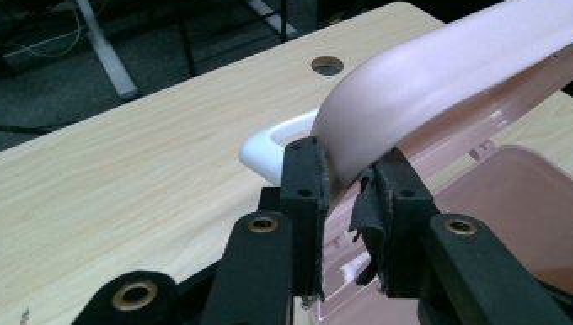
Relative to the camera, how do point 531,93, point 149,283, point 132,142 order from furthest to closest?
point 132,142
point 531,93
point 149,283

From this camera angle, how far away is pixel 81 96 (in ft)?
4.756

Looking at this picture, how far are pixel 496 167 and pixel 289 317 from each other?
29.2 cm

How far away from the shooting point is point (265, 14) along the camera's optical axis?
1806mm

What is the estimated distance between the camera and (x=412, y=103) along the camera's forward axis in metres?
0.089

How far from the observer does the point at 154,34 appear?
171.4 centimetres

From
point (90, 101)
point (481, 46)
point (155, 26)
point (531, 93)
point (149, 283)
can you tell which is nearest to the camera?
point (149, 283)

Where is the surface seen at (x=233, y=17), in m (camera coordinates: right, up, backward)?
(-0.262, 0.722, -1.817)

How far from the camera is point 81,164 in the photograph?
0.435 metres

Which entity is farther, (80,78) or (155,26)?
(155,26)

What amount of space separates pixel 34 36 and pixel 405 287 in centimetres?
208.1

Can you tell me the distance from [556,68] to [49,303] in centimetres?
44.0

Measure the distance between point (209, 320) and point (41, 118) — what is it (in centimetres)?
160.2

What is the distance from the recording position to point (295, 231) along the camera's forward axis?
0.079 meters

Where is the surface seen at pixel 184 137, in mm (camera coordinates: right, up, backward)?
(-125, 32, -459)

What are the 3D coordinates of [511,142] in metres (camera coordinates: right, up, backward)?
(0.287, 0.026, -0.447)

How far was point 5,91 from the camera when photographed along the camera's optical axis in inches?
57.84

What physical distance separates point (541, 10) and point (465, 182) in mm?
198

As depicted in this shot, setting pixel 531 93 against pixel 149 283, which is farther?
pixel 531 93

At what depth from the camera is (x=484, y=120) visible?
10.21 inches

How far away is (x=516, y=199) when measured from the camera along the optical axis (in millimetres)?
300

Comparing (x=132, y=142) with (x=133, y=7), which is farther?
(x=133, y=7)

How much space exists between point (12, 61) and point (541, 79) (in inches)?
75.94
